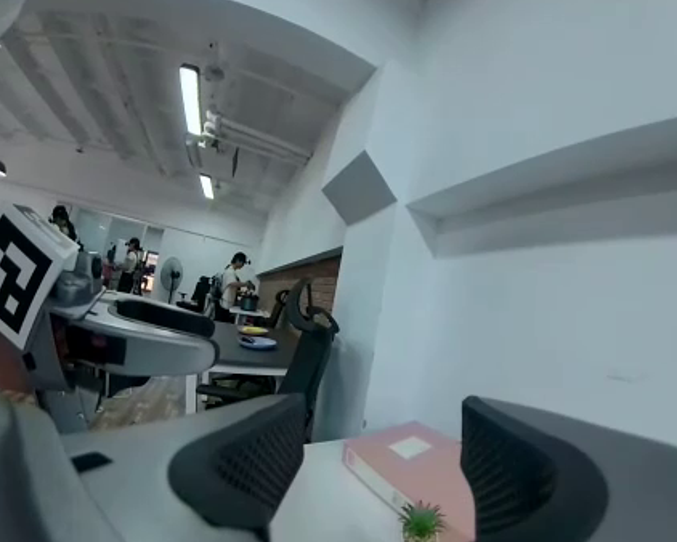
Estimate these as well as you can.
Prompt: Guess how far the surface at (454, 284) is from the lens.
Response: About 0.711 meters from the camera.

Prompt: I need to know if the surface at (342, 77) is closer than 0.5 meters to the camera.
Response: no

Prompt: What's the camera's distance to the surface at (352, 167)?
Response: I'd say 0.852 meters.

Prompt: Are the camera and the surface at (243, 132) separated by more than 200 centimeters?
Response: yes

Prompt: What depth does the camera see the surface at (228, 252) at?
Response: 5.242 meters or so.

